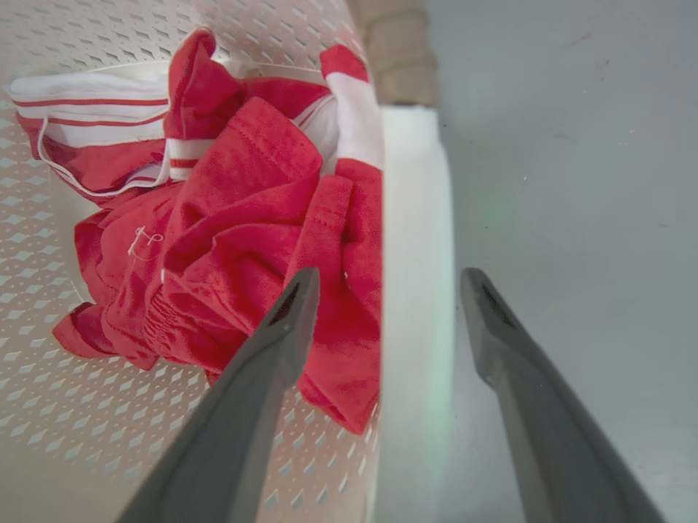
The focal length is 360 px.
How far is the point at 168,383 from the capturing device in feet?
0.822

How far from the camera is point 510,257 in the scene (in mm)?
219

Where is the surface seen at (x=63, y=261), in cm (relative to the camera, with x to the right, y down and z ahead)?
(-22.3, 0.0, 29.6)

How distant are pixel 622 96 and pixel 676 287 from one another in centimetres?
12.0

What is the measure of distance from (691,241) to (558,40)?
141 mm

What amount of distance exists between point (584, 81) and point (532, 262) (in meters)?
0.107

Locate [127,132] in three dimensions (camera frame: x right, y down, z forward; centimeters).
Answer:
(-13.8, -8.1, 23.2)

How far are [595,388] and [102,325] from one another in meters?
0.335

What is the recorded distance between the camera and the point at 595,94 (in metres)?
0.182

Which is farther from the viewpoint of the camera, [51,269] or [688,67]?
[51,269]

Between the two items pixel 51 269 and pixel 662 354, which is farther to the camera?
pixel 51 269

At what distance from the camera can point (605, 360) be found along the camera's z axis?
22.0 cm

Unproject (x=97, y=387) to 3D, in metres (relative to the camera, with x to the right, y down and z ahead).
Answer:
(-0.165, 0.083, 0.247)

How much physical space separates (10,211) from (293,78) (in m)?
0.237

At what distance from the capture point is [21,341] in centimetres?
26.2

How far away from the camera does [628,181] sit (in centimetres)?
18.9

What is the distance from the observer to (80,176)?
249mm

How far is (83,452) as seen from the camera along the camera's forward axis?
0.680 feet

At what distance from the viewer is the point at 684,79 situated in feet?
0.550

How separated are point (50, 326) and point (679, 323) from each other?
43.5 centimetres
